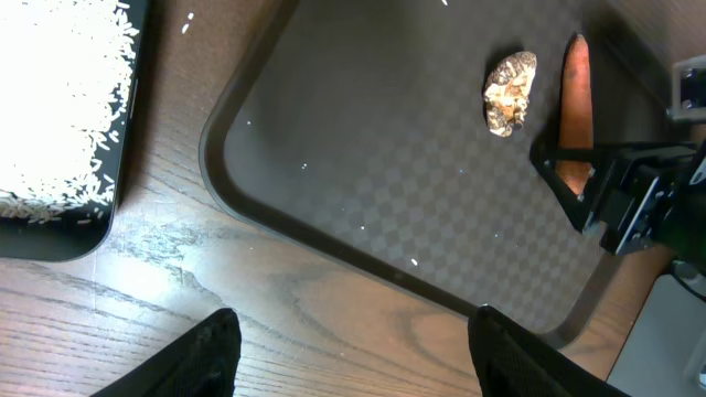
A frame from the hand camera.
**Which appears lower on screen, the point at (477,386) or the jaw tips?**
The point at (477,386)

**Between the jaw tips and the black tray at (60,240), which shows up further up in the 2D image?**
The black tray at (60,240)

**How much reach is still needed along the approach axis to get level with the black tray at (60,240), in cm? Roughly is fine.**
10 centimeters

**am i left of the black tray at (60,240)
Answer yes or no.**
No

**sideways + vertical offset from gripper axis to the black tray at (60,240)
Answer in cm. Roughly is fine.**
17 centimeters left, then 4 centimeters down

